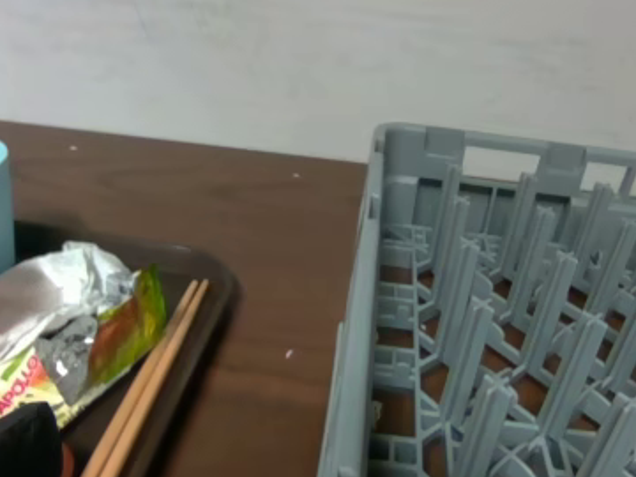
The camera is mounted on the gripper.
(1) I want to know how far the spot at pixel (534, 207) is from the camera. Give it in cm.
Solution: About 43.0 cm from the camera.
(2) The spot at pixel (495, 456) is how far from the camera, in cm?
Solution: Looks like 26.8 cm.
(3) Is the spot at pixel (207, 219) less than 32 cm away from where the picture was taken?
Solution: No
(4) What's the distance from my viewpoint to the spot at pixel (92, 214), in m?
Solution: I'd say 0.482 m.
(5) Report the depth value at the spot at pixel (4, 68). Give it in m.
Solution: Depth: 0.609 m.
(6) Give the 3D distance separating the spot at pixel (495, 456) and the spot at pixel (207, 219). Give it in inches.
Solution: Best guess: 12.0 in.
